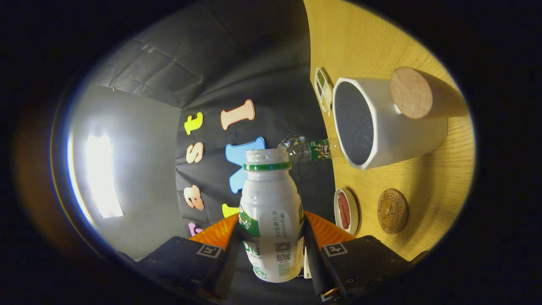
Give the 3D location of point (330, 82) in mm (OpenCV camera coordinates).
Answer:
(170, -272, 350)

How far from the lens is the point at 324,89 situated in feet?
1.331

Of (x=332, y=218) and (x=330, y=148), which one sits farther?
(x=332, y=218)

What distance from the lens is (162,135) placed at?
1.084m

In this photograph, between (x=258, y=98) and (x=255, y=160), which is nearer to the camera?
(x=255, y=160)

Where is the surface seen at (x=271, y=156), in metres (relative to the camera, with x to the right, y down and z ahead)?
(-0.003, -0.002, 0.099)

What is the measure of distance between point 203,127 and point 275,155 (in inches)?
41.80

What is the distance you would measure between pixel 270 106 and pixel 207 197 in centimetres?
83.4

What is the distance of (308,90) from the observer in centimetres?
73.5

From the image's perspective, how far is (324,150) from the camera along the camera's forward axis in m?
0.327

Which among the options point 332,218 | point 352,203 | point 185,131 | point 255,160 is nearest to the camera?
point 255,160

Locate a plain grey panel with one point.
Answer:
(139,140)

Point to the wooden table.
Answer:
(376, 34)

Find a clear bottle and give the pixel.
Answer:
(307, 149)

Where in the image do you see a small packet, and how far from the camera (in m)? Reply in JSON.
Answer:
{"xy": [323, 90], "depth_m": 0.411}

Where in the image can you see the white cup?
(394,127)

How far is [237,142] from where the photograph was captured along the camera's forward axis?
2.780 ft

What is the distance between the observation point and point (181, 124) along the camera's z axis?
1.054 m

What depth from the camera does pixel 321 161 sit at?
2.234ft

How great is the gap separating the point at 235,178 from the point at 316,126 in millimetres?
588

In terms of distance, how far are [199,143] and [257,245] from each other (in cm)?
105.7

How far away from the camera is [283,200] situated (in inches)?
3.77

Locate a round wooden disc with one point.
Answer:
(392, 212)
